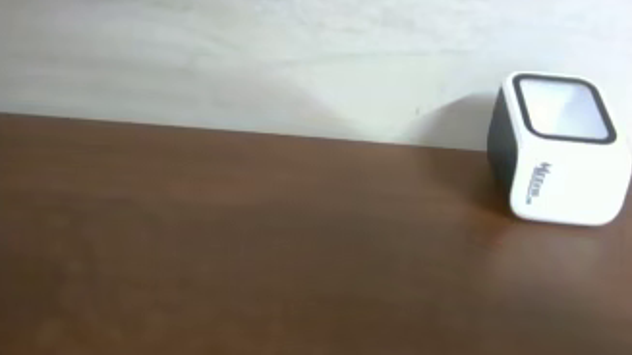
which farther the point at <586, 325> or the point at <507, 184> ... The point at <507, 184>
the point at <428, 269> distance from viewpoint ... 45.0 centimetres
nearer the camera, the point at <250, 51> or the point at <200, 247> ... The point at <200, 247>
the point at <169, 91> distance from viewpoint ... 62.0 centimetres
